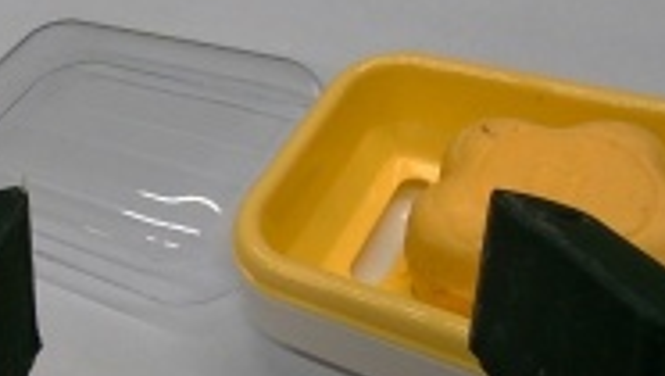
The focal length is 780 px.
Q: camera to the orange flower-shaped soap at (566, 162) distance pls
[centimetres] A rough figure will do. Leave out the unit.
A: 19
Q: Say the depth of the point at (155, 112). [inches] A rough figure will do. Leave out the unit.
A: 11
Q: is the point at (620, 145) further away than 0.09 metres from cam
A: yes
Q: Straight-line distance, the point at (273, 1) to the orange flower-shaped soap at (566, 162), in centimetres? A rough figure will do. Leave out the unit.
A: 18
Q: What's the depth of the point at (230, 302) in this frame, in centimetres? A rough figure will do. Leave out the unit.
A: 22
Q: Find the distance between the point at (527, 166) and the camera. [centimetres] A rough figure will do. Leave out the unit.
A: 19
